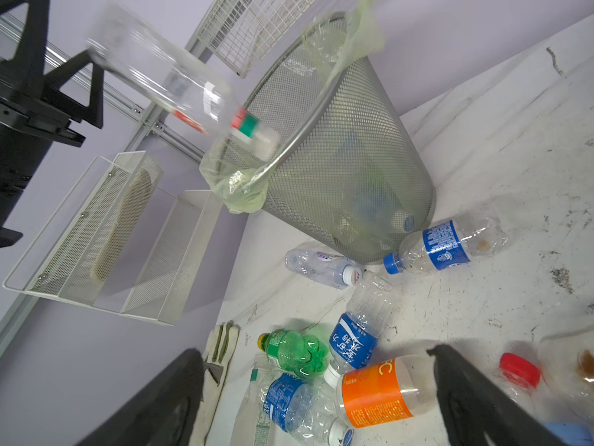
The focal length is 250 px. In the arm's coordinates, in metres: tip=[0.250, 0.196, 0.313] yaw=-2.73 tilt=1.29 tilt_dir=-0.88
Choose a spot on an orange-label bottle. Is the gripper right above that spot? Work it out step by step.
Orange-label bottle: pixel (374, 404)
Where the gripper would land: (510, 410)
Error right in the image ≈ -0.125 m
Error up in the image ≈ 0.010 m
Image right, in the arm's axes = (cos(yaw), sin(yaw)) = (cos(-2.73), sin(-2.73)) = (-0.916, -0.400)
Image up, in the arm's axes = (-sin(yaw), cos(yaw)) = (0.400, -0.916)
Move = error right × image right + error up × image up = -0.125 × (-0.916, -0.400) + 0.010 × (0.400, -0.916) = (0.119, 0.041) m
Goal = tip + move = (0.250, 0.196) + (0.119, 0.041) = (0.369, 0.237) m
Length of the move = √(0.119² + 0.041²) = 0.126 m
Lined up (within 0.02 m)? 0.126 ≥ 0.02, so no
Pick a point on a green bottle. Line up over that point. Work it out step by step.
Green bottle: pixel (295, 352)
Where the gripper would land: (510, 410)
Error right in the image ≈ -0.261 m
Error up in the image ≈ 0.087 m
Image right, in the arm's axes = (cos(yaw), sin(yaw)) = (cos(-2.73), sin(-2.73)) = (-0.916, -0.400)
Image up, in the arm's axes = (-sin(yaw), cos(yaw)) = (0.400, -0.916)
Move = error right × image right + error up × image up = -0.261 × (-0.916, -0.400) + 0.087 × (0.400, -0.916) = (0.274, 0.025) m
Goal = tip + move = (0.250, 0.196) + (0.274, 0.025) = (0.524, 0.221) m
Length of the move = √(0.274² + 0.025²) = 0.275 m
Lined up before moving (within 0.02 m)? 0.275 ≥ 0.02, so no
